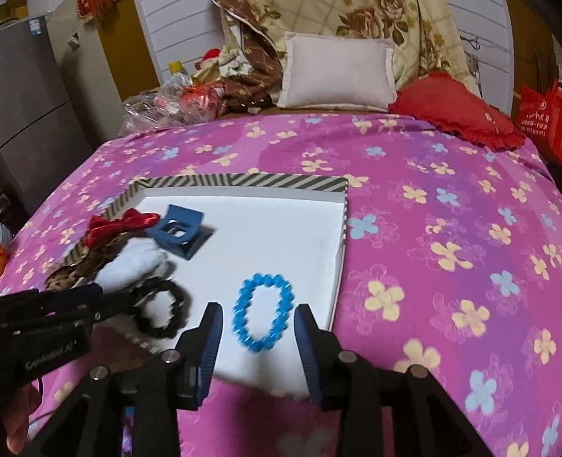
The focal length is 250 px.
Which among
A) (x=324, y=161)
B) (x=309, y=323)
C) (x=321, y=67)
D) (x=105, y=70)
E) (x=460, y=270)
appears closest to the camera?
(x=309, y=323)

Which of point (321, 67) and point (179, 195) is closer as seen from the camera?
point (179, 195)

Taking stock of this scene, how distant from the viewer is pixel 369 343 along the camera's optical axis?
0.165 meters

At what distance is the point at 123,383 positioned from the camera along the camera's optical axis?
5.8 centimetres

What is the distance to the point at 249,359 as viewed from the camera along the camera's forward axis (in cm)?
16.6

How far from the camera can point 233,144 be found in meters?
0.490

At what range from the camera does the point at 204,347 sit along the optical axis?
0.266ft

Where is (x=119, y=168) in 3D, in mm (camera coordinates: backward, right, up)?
(-535, -423, 170)

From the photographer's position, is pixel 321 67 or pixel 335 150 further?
pixel 321 67

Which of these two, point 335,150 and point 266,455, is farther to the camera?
point 335,150

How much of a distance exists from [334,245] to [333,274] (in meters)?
0.036

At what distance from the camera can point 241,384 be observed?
15.1 cm

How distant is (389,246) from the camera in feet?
0.773

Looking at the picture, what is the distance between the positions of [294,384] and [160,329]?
4.95 inches

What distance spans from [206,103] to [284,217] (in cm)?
72.9

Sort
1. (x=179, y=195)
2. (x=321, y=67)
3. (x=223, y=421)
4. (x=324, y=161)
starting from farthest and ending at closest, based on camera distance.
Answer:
(x=321, y=67), (x=324, y=161), (x=179, y=195), (x=223, y=421)

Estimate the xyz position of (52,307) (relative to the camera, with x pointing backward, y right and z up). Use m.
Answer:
(-0.122, -0.182, -0.060)

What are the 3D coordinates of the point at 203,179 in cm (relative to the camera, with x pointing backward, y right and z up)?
(-32.2, -10.7, 7.0)

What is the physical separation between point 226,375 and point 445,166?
0.436m

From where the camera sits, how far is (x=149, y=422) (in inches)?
1.63

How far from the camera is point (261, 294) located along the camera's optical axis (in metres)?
0.209

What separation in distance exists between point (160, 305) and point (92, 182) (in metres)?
0.542

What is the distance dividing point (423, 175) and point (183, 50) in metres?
1.199
